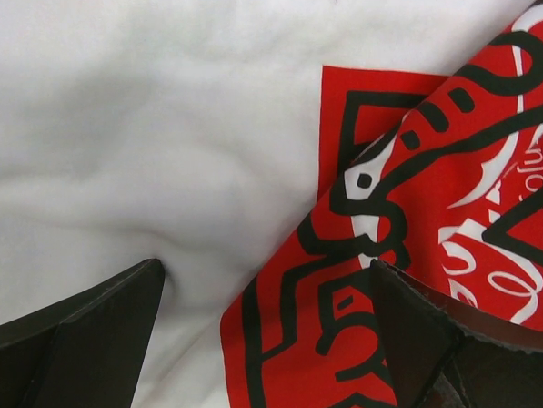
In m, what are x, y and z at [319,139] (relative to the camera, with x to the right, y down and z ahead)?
(0.021, -0.028, 0.155)

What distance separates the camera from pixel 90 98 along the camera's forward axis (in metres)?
0.135

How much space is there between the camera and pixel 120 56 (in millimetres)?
135

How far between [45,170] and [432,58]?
0.556 ft

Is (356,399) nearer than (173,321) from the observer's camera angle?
No

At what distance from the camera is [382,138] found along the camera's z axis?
0.478ft

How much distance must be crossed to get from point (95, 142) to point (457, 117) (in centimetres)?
14.4

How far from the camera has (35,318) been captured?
0.087 metres

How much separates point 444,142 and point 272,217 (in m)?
0.079

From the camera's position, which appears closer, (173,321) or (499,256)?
(173,321)

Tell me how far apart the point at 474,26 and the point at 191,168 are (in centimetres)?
14.4

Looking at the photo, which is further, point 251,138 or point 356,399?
point 356,399

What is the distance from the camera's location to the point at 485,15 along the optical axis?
15.9cm

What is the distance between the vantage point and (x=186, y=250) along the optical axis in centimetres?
15.4

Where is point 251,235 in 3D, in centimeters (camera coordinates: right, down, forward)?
(-0.9, 1.4, 15.8)

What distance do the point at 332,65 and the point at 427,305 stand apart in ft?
0.345

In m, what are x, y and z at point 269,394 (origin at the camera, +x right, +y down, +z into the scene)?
(-0.001, 0.096, 0.176)

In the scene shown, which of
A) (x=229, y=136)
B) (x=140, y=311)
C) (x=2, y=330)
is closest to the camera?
(x=2, y=330)

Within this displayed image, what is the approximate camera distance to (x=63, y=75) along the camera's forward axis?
0.434 ft

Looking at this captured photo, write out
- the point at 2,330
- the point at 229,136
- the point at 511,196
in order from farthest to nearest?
the point at 511,196 → the point at 229,136 → the point at 2,330

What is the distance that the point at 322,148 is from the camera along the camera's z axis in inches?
6.11

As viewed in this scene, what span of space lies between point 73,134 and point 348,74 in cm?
11.3

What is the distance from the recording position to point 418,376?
9.4 cm
